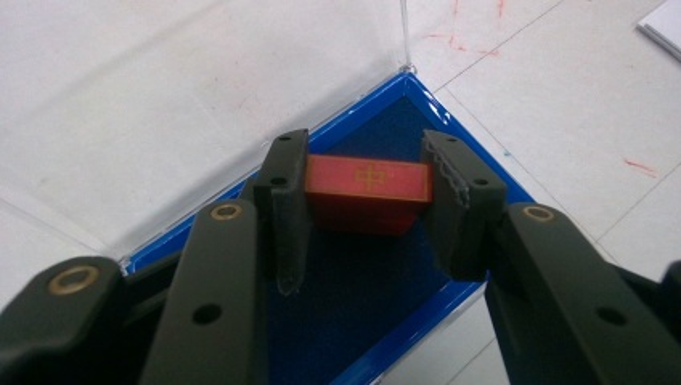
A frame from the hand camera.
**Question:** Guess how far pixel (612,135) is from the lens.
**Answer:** 155mm

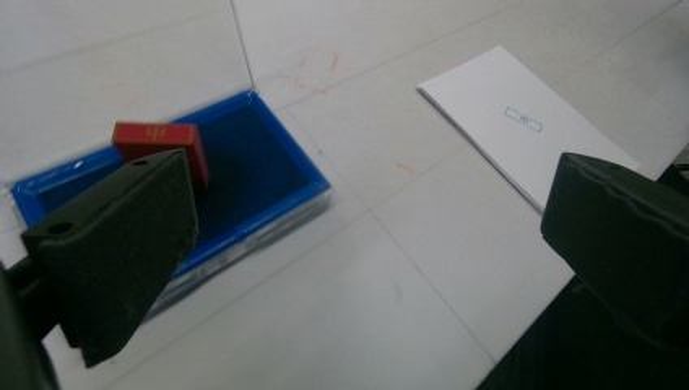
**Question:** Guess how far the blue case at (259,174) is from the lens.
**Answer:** 196mm

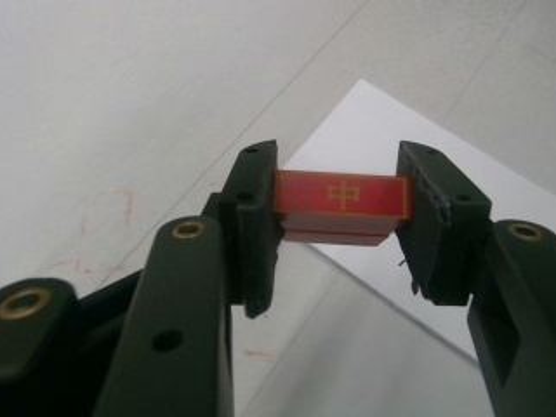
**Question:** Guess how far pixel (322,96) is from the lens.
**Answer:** 231mm

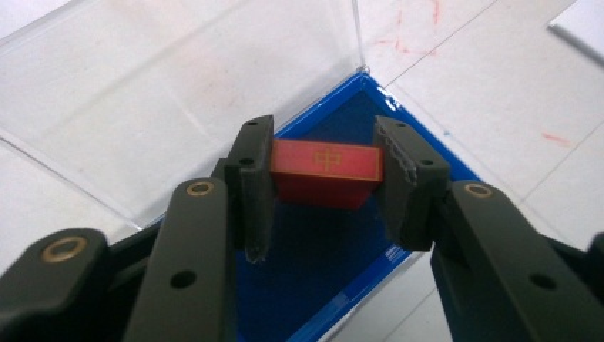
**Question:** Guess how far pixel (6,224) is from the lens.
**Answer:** 159mm

